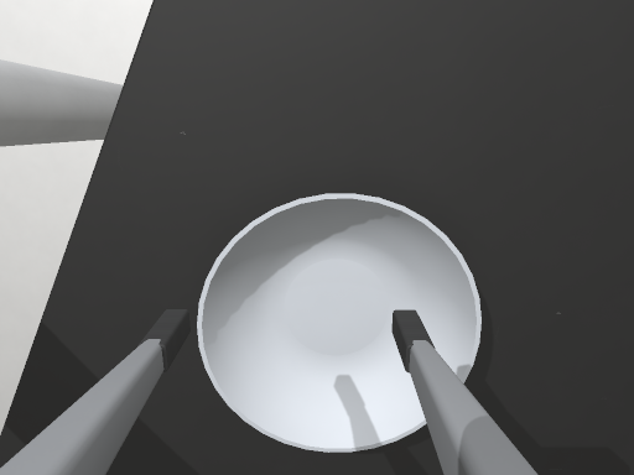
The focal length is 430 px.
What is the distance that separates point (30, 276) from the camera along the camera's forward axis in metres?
1.089

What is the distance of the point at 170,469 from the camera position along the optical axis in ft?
1.110

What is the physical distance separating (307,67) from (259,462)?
0.967 ft

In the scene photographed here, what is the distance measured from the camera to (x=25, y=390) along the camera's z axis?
319mm

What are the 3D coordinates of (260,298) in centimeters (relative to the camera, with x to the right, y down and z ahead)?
(-3.9, 4.2, 29.3)

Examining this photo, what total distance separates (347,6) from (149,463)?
0.360m

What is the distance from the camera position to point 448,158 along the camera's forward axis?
0.911 feet

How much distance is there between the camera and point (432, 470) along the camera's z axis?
1.117 ft

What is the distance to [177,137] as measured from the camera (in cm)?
27.3

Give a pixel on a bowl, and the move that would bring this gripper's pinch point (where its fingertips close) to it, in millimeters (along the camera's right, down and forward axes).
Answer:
(333, 319), offset (22, 25, 135)

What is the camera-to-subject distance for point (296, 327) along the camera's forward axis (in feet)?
0.995

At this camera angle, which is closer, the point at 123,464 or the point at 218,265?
the point at 218,265

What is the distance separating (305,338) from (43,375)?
0.645ft

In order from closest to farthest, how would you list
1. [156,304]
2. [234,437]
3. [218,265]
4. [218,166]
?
1. [218,265]
2. [218,166]
3. [156,304]
4. [234,437]

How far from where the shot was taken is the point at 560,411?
1.073 feet

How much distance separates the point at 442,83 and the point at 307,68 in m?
0.084

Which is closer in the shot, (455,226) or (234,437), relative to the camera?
(455,226)

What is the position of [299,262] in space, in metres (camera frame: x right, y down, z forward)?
(-0.012, 0.017, 0.291)
